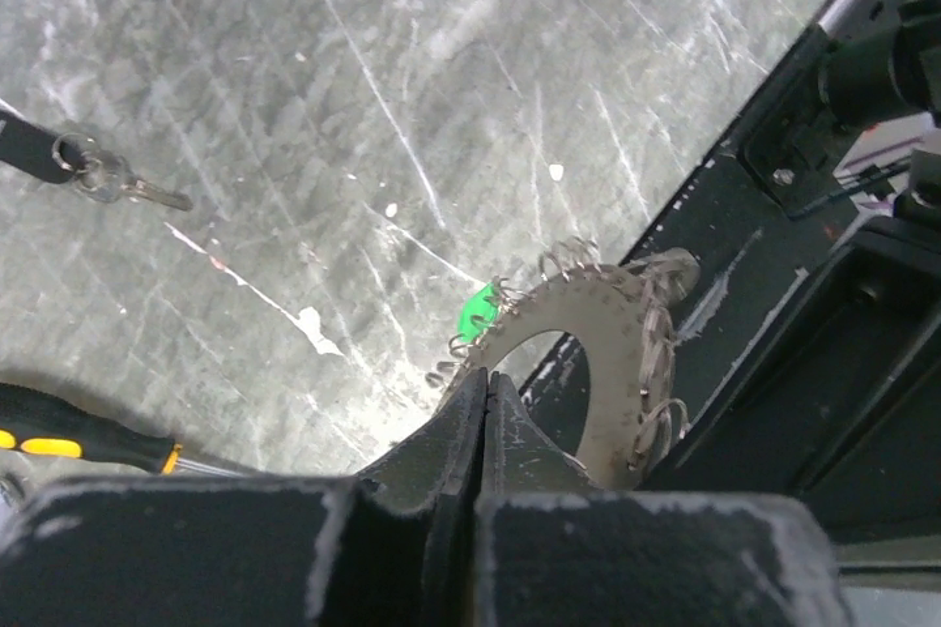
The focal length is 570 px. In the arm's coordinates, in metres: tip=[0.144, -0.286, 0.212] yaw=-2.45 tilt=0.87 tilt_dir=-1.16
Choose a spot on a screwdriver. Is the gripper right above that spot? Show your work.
Screwdriver: pixel (16, 418)
Going straight down, the gripper lands at: (397, 325)
Error right in the image ≈ -0.182 m
Error up in the image ≈ -0.041 m
Image right, in the arm's axes = (cos(yaw), sin(yaw)) = (cos(-2.45), sin(-2.45)) = (-0.770, -0.638)
Image up, in the arm's axes = (-sin(yaw), cos(yaw)) = (0.638, -0.770)
Move = error right * image right + error up * image up = -0.182 * (-0.770, -0.638) + (-0.041) * (0.638, -0.770) = (0.114, 0.148) m
Target = tip + move = (0.144, -0.286) + (0.114, 0.148) = (0.258, -0.138) m
Length of the move = sqrt(0.114^2 + 0.148^2) = 0.187 m
Lined up (within 0.02 m)? 0.187 >= 0.02, so no
